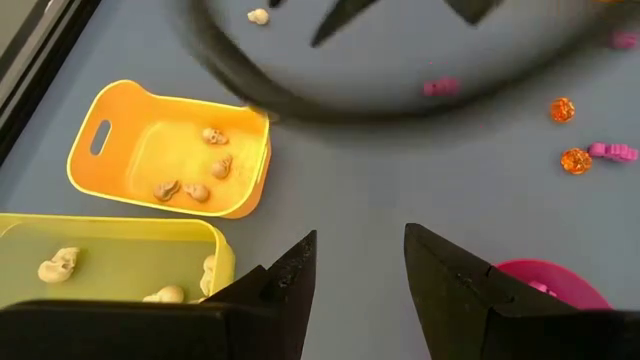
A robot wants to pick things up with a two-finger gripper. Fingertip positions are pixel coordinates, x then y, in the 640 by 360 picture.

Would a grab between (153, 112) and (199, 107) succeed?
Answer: No

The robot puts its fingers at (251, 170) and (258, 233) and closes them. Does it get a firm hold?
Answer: No

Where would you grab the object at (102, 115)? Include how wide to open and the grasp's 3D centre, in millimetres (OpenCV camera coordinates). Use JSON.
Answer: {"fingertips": [[238, 175], [290, 185]], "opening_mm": 46, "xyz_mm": [-50, -2, 278]}

